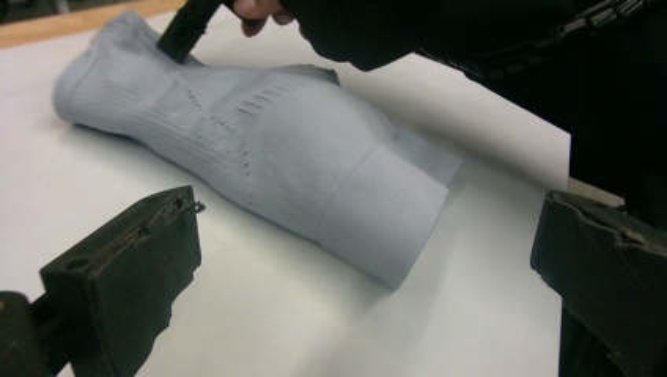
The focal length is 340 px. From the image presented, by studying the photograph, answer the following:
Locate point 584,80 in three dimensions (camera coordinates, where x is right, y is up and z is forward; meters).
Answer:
(0.185, 0.080, 0.250)

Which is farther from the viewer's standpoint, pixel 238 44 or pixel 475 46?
pixel 238 44

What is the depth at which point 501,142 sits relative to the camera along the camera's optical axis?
1.158ft

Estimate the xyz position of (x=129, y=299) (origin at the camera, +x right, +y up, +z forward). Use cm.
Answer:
(-3.9, -2.1, 6.5)

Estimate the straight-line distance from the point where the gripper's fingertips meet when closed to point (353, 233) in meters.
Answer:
0.091

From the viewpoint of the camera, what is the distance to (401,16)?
0.243 m

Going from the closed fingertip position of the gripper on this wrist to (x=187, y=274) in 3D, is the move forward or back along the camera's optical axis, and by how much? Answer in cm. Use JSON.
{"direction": "back", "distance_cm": 2.8}

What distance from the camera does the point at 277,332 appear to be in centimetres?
17.8

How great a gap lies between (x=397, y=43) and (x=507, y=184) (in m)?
0.157

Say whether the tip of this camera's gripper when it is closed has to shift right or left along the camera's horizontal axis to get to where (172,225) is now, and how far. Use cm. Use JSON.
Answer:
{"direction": "left", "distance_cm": 4.7}

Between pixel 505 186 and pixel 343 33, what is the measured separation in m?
0.190

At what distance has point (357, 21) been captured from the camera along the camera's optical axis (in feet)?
0.818

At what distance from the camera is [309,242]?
22.3cm

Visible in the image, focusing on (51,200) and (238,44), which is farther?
(238,44)

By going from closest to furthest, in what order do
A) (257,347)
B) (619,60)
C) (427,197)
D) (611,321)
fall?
(611,321) < (257,347) < (427,197) < (619,60)

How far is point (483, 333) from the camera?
0.647 feet

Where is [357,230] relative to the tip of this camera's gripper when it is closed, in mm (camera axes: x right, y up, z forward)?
(5, -17, 89)

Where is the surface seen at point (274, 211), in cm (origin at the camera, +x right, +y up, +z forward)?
(-3.7, -1.4, 21.6)

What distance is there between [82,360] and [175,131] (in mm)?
195

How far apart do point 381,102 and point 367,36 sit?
11.6cm

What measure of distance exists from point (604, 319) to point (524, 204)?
9.56 inches

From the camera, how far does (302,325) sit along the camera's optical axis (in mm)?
183

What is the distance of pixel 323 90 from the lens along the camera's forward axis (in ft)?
0.779

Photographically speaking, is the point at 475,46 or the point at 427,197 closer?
the point at 427,197

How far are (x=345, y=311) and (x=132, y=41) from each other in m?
0.269

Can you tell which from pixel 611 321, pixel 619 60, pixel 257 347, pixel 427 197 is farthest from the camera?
pixel 619 60

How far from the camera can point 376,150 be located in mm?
211
